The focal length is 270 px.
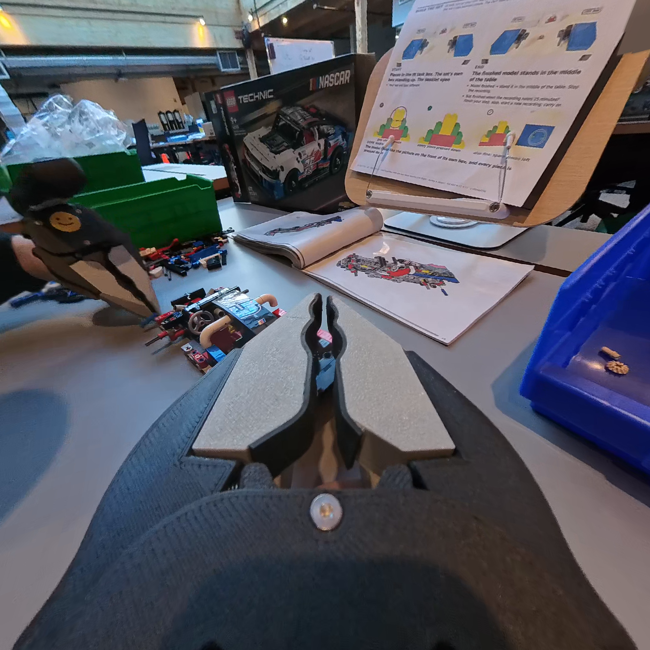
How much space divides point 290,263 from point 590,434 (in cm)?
39.5

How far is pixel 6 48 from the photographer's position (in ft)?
15.085

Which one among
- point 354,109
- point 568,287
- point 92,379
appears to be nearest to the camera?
point 568,287

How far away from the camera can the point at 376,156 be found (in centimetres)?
45.4

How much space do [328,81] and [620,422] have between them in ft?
2.040

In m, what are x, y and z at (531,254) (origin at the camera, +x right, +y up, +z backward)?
(0.294, 0.100, -0.389)

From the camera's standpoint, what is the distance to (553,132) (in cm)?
31.6

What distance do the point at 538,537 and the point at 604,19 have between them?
0.497 meters

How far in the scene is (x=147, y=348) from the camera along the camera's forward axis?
0.310 meters

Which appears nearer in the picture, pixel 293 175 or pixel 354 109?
pixel 354 109

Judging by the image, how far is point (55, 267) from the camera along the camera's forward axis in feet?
0.970

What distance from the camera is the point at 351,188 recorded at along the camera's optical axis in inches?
19.49

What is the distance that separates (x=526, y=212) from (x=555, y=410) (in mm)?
275

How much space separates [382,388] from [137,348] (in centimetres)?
33.0

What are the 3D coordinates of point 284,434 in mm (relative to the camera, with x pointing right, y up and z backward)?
(-10, -27, -68)

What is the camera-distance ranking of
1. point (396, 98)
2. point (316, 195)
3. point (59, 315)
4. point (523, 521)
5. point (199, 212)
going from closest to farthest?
point (523, 521)
point (59, 315)
point (396, 98)
point (199, 212)
point (316, 195)

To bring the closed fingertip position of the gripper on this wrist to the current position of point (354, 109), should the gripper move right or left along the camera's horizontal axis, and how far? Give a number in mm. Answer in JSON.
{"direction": "right", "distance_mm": 53}

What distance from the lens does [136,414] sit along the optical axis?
239mm

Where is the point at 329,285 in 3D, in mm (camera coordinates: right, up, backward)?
(6, 55, -377)

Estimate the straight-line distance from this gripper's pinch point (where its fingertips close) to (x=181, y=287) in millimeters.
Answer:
355

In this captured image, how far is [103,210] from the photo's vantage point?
18.88 inches

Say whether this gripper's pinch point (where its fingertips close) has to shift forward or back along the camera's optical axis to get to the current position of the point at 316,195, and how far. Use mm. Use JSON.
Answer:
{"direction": "forward", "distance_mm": 495}

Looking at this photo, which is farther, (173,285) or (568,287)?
(173,285)

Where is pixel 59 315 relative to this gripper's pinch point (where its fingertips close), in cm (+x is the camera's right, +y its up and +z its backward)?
(-38.5, 0.0, -24.3)

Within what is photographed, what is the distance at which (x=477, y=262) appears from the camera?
38.0cm

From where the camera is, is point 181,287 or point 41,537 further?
point 181,287

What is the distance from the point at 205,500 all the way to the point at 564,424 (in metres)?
0.230
